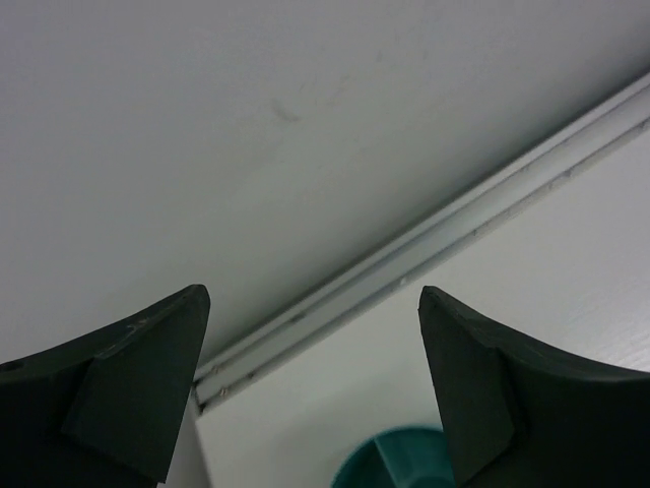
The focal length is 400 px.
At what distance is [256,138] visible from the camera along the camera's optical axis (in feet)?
0.925

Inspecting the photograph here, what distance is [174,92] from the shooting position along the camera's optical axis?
9.07 inches

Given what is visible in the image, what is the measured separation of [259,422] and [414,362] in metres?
0.178

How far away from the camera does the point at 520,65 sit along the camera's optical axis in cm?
34.2

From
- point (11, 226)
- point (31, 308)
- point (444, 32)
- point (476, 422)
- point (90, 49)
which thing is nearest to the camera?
point (476, 422)

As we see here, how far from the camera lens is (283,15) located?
0.224 m

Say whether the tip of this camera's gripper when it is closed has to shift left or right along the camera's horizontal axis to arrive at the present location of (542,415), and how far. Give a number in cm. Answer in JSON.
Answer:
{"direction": "right", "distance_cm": 4.1}

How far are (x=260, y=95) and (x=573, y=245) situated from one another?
1.002ft

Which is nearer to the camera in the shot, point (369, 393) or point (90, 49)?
point (90, 49)

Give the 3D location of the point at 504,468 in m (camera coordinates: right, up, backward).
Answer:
(0.036, -0.045, -0.081)

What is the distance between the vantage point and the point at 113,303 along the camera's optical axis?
35.4cm

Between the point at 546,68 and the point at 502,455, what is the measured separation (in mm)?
385

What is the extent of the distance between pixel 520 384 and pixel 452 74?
0.301 m

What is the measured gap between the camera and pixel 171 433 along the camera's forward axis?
0.380 ft

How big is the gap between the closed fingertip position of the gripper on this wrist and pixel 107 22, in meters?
0.166

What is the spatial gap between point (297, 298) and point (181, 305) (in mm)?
359

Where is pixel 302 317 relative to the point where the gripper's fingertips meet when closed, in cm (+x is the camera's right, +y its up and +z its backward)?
(-2.4, -6.3, -31.4)

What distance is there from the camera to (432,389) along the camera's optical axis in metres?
0.367

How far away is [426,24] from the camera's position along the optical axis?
26.8 centimetres

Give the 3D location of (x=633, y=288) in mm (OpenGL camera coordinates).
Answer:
(260, -33, -333)

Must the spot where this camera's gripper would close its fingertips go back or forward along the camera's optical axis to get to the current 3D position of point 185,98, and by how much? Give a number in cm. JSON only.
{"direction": "forward", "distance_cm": 8.6}

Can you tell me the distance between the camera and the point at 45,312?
0.325 m

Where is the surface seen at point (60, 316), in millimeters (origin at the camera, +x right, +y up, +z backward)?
(-229, -58, -336)

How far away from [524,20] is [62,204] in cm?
36.0

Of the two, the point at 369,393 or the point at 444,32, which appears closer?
the point at 444,32

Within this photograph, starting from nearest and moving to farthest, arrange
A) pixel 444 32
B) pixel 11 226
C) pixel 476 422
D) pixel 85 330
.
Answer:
pixel 476 422
pixel 11 226
pixel 444 32
pixel 85 330

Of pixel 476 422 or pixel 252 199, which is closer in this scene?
pixel 476 422
